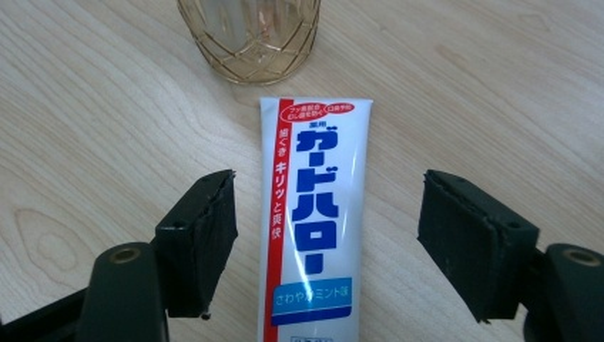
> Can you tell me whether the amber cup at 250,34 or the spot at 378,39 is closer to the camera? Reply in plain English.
The amber cup at 250,34 is closer.
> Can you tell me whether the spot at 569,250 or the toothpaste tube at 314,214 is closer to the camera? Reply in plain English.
The spot at 569,250 is closer.
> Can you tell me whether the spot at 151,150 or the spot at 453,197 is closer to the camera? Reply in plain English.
The spot at 453,197 is closer.
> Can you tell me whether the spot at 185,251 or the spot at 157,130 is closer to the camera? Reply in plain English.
The spot at 185,251 is closer.
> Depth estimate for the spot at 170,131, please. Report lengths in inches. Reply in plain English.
6.8 inches from the camera.
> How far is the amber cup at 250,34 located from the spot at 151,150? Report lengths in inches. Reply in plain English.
Estimated: 3.2 inches.
